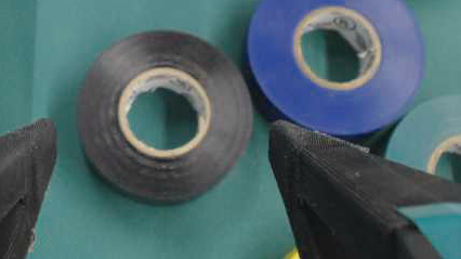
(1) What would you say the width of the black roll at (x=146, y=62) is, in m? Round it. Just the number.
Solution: 0.07
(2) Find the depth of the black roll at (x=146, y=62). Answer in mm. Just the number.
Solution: 281
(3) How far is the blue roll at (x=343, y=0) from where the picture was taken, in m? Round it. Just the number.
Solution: 0.30
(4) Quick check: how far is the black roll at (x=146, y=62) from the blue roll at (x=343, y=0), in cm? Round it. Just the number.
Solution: 9
